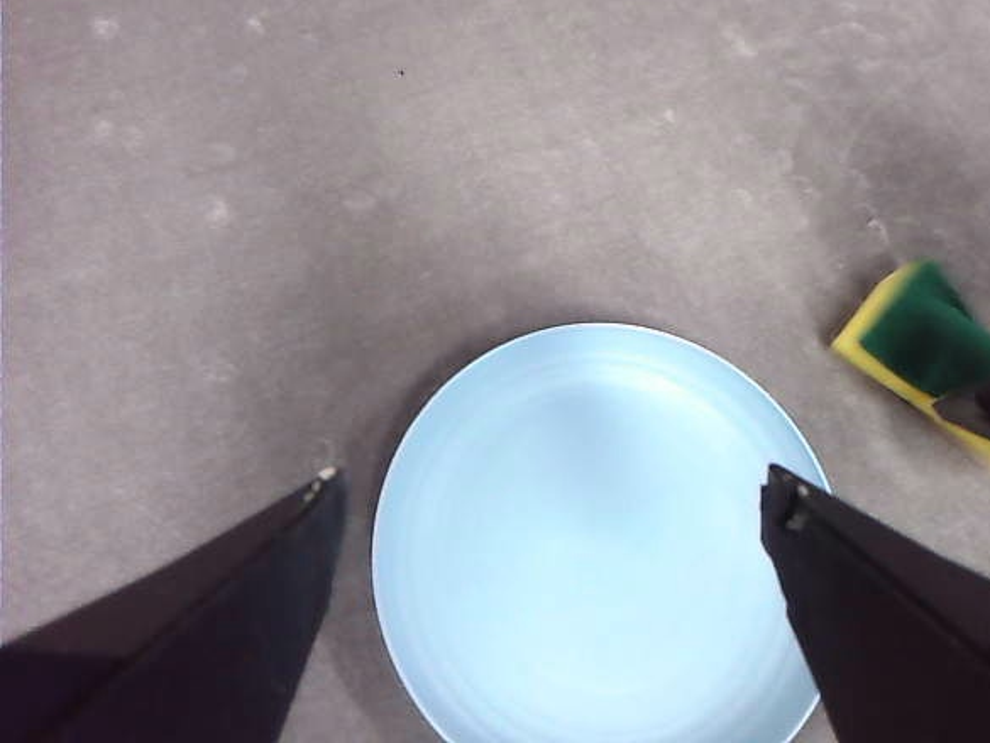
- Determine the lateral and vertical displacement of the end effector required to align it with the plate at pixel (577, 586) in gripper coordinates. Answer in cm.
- The sideways and vertical offset from the gripper's axis to the plate at pixel (577, 586) is 0.9 centimetres right and 14.9 centimetres down.
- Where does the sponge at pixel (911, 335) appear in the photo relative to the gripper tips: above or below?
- The sponge at pixel (911, 335) appears above the gripper tips in the photo.
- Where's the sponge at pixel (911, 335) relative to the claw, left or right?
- Right, judging by the image.
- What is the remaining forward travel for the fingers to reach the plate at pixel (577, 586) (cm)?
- Still 17.3 centimetres.
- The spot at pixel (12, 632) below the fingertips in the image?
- Yes.
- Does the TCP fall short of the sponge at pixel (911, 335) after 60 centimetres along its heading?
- No.
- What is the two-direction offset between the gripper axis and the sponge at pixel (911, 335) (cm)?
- The gripper should go 17.6 centimetres right and 6.2 centimetres down.
